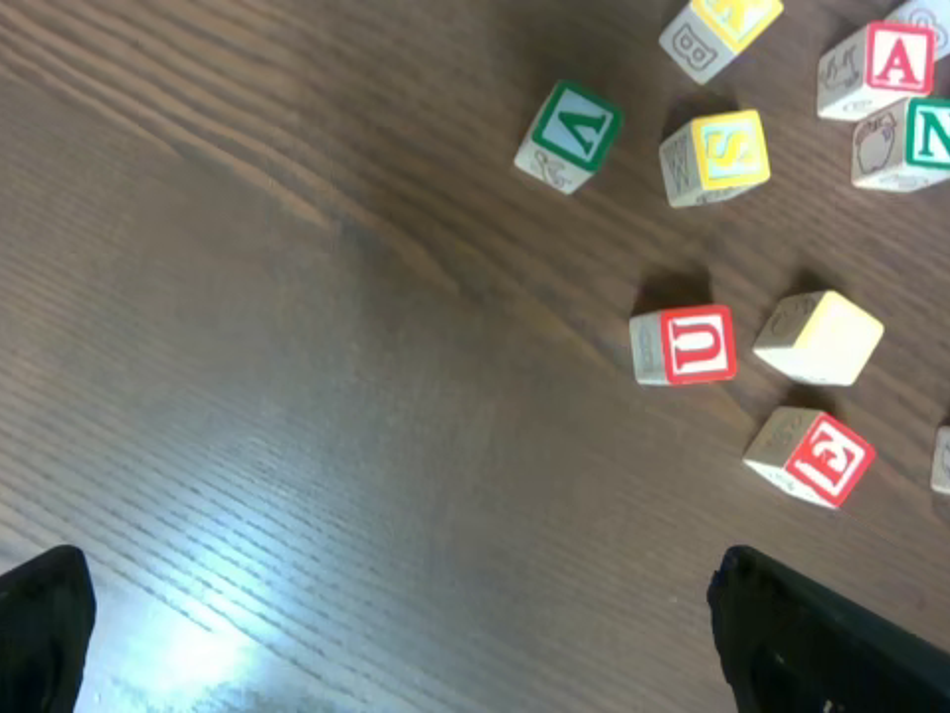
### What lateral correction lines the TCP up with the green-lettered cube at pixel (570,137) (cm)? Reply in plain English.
In the left-right direction, the green-lettered cube at pixel (570,137) is displaced from the claw by 7 centimetres to the right.

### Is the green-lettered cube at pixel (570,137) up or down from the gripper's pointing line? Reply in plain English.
In the tool frame, pointing straight at the green-lettered cube at pixel (570,137) requires the gripper to move up.

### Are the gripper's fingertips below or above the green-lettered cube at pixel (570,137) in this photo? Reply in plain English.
The gripper's fingertips appear below the green-lettered cube at pixel (570,137) in the photo.

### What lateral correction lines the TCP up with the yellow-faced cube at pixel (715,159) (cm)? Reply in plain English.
In the left-right direction, the yellow-faced cube at pixel (715,159) is displaced from the claw by 13 centimetres to the right.

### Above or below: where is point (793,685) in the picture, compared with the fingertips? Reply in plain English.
In the picture, point (793,685) is below the fingertips.

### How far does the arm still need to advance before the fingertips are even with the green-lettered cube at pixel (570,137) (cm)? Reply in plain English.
The approach depth from the fingertips to the green-lettered cube at pixel (570,137) is about 20 centimetres.

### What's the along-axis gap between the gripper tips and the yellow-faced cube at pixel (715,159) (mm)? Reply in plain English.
In the pointing direction, the distance still to close between the jaws and the yellow-faced cube at pixel (715,159) is 201 millimetres.

